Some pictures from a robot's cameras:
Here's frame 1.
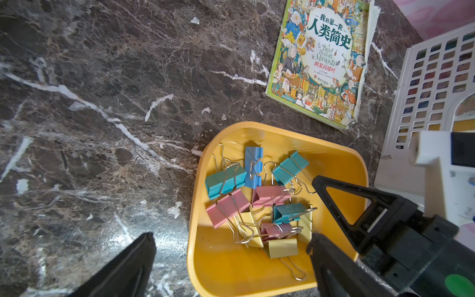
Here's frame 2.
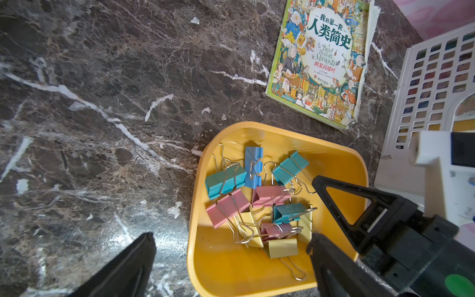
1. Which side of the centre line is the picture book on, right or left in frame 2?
right
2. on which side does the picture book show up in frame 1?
right
